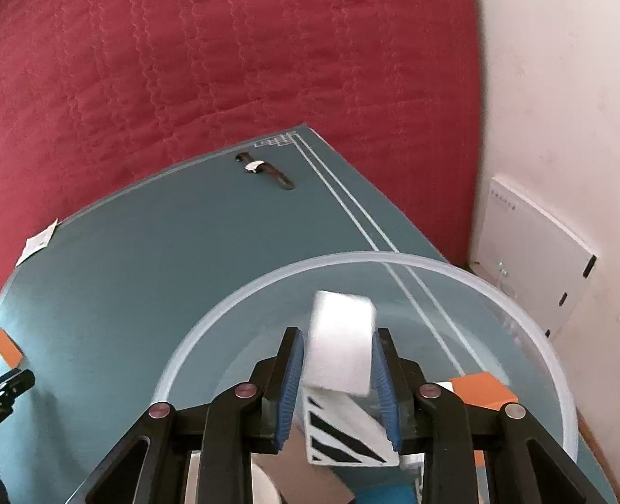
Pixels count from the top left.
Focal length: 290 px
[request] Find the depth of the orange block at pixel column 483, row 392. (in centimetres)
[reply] It's roughly 11.3 centimetres from the lens.
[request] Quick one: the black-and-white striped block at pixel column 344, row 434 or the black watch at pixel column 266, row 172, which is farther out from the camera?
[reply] I'd go with the black watch.
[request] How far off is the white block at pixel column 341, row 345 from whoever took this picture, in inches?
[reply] Depth: 4.4 inches.
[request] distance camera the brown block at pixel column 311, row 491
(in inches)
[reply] I'd say 3.7 inches.
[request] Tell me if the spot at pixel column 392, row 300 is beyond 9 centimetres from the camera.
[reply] yes
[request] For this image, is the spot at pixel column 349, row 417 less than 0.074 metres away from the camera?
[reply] no
